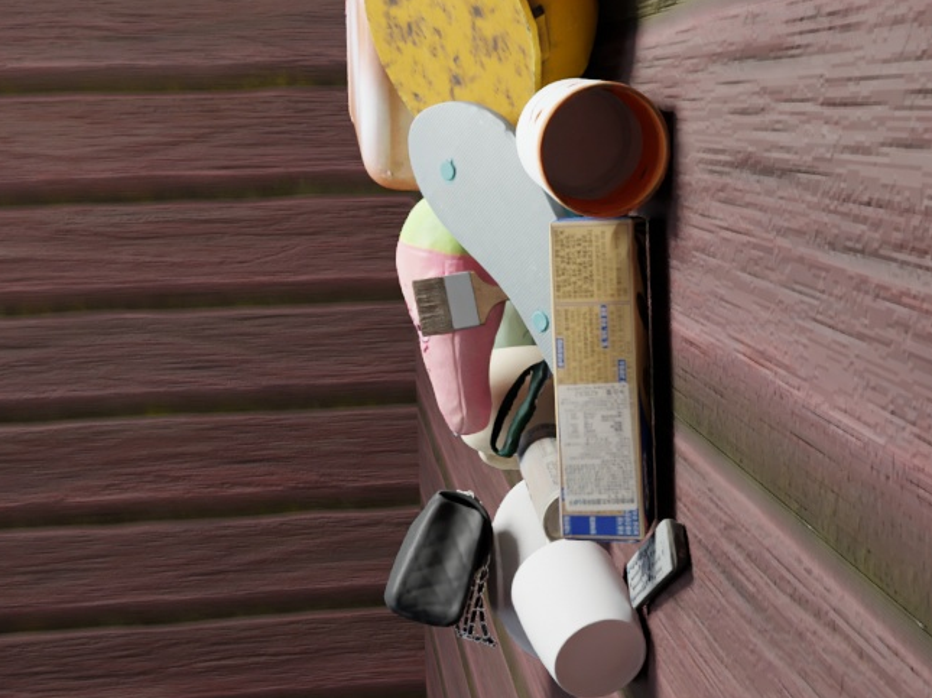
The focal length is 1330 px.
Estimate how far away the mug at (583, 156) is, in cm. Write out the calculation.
Edge pixels: (517, 148), (669, 148)
Real size ≈ 9.7 cm
Size in pixels = 669 − 517 = 152 px
Distance = focal length × real size ÷ size in pixels = 1330 × 9.7 ÷ 152 = 84.9 cm
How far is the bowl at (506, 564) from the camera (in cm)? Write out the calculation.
Edge pixels: (520, 482), (513, 640)
Real size ≈ 15.1 cm
Size in pixels = √((520 − 513)² + (640 − 482)²) = 158 px
Distance = focal length × real size ÷ size in pixels = 1330 × 15.1 ÷ 158 = 127.1 cm
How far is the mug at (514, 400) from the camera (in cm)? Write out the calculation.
Edge pixels: (509, 347), (509, 470)
Real size ≈ 11.1 cm
Size in pixels = 470 − 347 = 123 px
Distance = focal length × real size ÷ size in pixels = 1330 × 11.1 ÷ 123 = 120.0 cm
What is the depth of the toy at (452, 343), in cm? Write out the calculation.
Edge pixels: (416, 202), (486, 428)
Real size ≈ 19.9 cm
Size in pixels = √((486 − 416)² + (428 − 202)²) = 237 px
Distance = focal length × real size ÷ size in pixels = 1330 × 19.9 ÷ 237 = 111.7 cm
